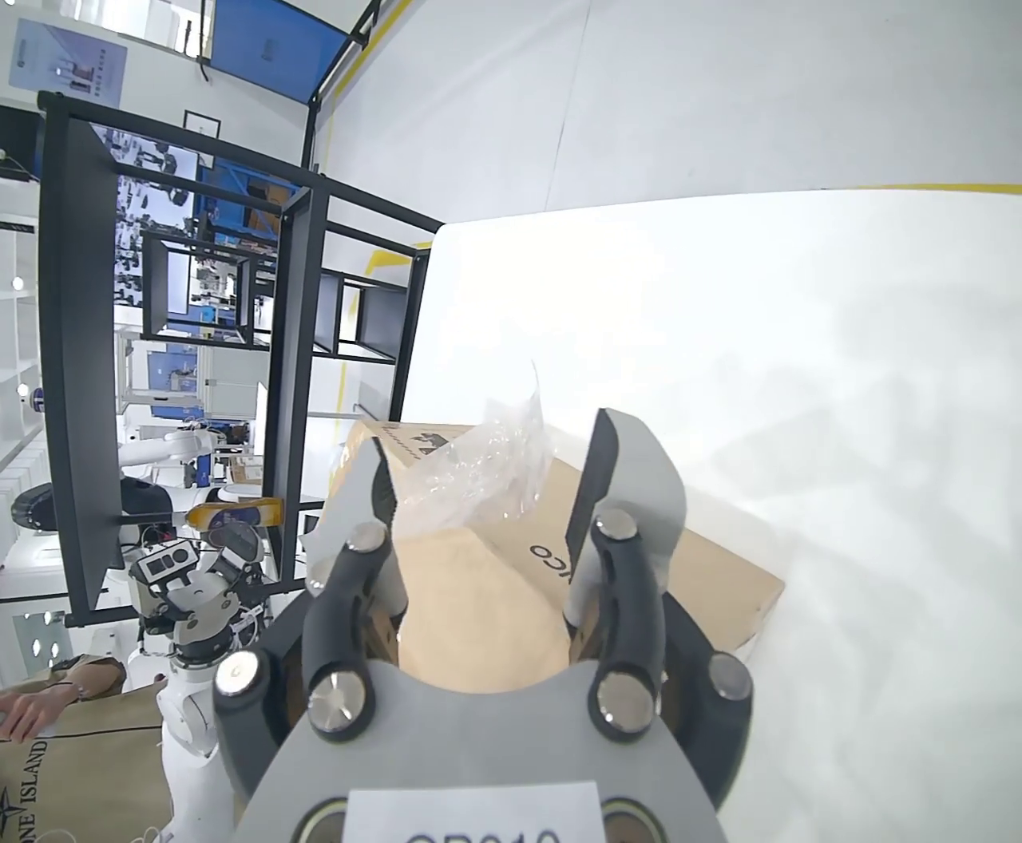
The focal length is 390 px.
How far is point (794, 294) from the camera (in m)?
0.22
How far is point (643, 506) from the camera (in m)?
0.09
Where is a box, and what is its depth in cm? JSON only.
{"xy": [477, 583], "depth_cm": 18.6}
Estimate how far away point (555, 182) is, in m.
1.18
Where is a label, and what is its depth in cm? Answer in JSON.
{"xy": [537, 812], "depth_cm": 4.9}
